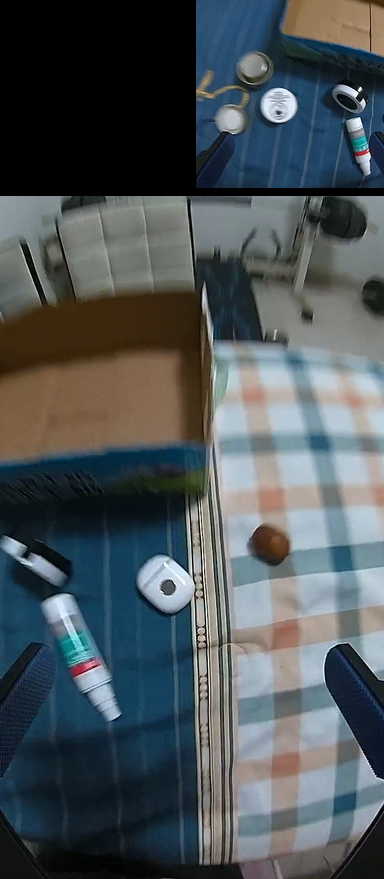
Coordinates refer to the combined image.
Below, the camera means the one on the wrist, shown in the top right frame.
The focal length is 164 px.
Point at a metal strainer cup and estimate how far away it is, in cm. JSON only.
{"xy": [254, 67], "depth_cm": 30.2}
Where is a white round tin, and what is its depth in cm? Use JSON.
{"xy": [278, 105], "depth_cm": 30.1}
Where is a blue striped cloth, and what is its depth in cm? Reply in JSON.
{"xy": [198, 31], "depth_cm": 35.2}
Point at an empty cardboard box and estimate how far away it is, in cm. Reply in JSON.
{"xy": [353, 23], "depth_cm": 38.9}
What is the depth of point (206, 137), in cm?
29.9
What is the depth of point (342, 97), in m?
0.305
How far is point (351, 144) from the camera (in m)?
0.313
